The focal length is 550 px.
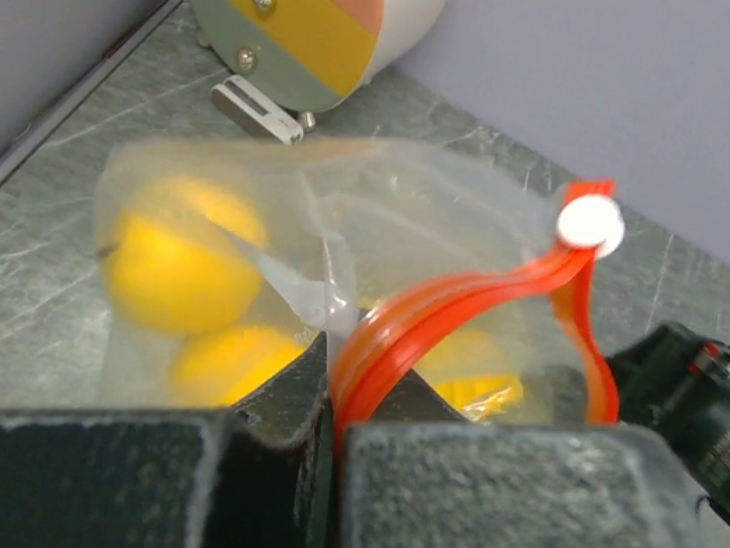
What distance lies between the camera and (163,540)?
0.105ft

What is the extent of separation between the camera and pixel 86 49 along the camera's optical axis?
56.3 cm

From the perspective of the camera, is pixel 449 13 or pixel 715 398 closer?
pixel 715 398

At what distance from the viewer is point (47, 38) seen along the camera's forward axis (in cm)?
48.9

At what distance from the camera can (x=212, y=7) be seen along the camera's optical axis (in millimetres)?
563

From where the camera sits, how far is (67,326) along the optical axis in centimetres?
44.6

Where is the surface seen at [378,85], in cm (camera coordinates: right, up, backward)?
(1.9, 25.3, -72.3)

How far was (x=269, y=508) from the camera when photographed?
0.051 meters

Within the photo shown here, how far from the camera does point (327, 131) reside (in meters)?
0.650

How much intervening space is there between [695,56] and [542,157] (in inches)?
9.20

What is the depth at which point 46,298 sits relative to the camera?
449mm

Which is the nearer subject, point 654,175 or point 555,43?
point 555,43

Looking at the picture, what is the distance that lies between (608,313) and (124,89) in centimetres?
63.2

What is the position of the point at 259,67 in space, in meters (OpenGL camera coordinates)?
(-0.113, 0.222, -0.581)

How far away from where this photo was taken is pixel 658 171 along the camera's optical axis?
0.761 metres

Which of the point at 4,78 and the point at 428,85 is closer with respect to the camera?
the point at 4,78

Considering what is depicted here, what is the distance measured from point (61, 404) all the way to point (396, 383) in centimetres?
40.6

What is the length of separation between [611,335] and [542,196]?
20.8 cm

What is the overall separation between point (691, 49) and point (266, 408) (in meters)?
0.714

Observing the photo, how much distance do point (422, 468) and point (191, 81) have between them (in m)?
0.644

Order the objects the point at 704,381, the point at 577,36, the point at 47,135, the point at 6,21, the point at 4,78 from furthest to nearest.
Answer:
the point at 577,36 → the point at 47,135 → the point at 4,78 → the point at 6,21 → the point at 704,381

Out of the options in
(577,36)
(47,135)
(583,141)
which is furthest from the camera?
(583,141)

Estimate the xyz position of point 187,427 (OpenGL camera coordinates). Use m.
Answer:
(-0.011, -0.010, -0.035)
